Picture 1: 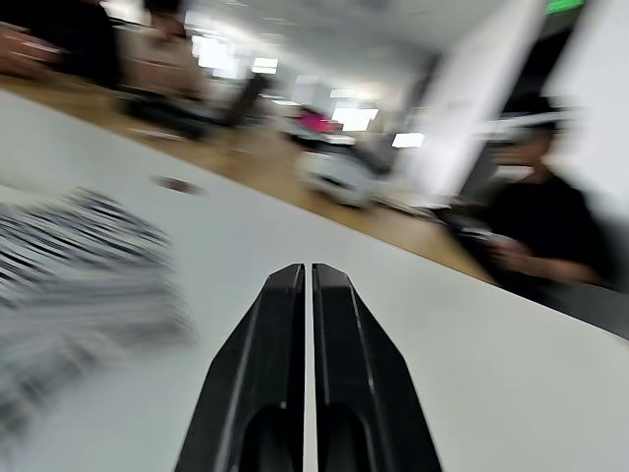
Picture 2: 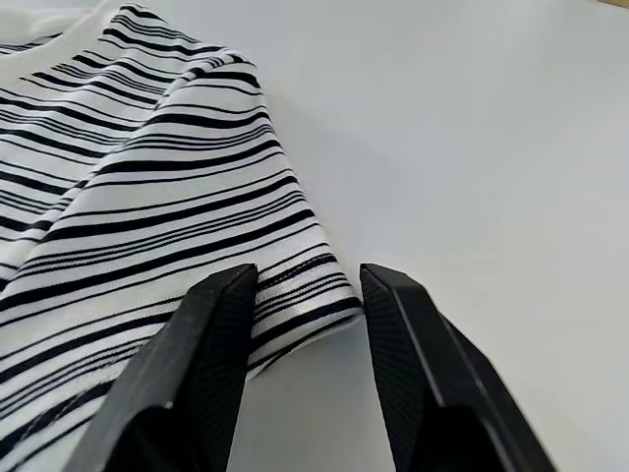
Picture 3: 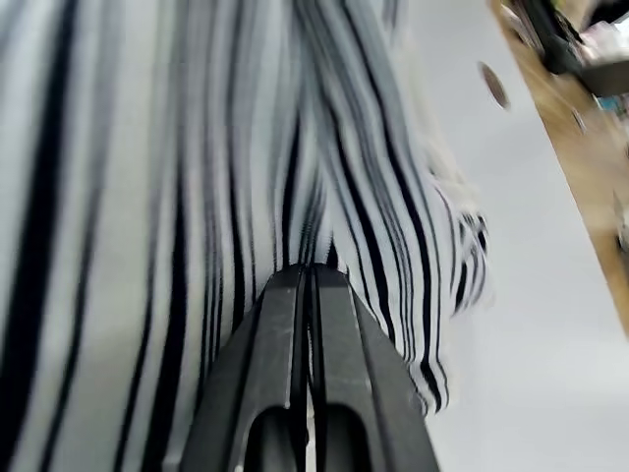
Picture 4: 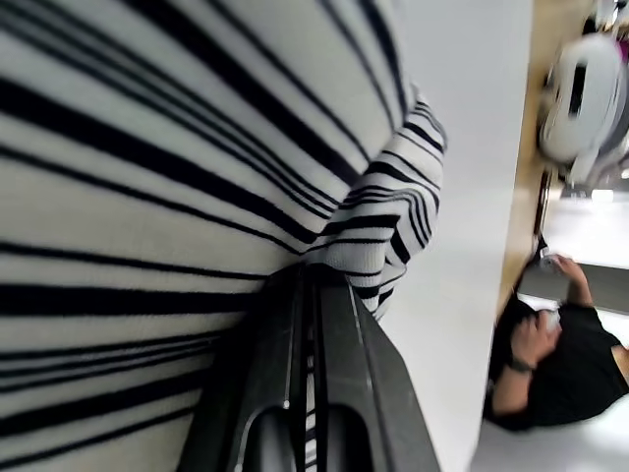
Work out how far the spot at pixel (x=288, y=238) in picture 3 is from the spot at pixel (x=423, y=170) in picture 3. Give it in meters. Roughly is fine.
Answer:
approx 0.07 meters
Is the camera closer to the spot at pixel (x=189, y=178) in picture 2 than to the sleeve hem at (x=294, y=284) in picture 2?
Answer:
no
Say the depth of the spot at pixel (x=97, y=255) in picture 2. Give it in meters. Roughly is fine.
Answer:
The depth is 0.10 meters.
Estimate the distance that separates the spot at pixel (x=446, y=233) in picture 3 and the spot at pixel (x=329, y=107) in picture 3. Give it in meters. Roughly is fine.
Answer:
They're about 0.07 meters apart.
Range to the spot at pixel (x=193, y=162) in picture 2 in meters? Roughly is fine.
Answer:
Close to 0.12 meters.
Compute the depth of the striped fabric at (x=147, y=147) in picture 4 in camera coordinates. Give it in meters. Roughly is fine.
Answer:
It's about 0.06 meters away.
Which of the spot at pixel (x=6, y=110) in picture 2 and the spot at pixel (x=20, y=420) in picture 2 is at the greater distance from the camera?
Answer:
The spot at pixel (x=6, y=110) in picture 2 sits farther back.
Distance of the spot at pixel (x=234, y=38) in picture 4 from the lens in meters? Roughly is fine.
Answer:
Roughly 0.06 meters.
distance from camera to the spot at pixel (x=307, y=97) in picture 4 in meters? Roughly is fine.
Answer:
Approximately 0.07 meters.
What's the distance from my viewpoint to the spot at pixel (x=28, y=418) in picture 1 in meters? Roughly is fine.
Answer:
Roughly 0.14 meters from the viewpoint.
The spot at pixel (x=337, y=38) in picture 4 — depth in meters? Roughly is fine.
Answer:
Roughly 0.07 meters from the viewpoint.
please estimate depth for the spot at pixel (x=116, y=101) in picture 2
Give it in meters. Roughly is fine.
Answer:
The camera is 0.14 meters from the spot at pixel (x=116, y=101) in picture 2.
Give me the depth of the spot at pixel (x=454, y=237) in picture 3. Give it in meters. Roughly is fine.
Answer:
0.13 meters or so.
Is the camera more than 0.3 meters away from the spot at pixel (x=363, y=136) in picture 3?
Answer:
no
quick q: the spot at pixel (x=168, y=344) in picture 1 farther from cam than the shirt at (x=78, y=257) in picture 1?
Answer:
no
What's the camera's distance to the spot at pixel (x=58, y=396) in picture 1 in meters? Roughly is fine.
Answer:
Roughly 0.15 meters from the viewpoint.
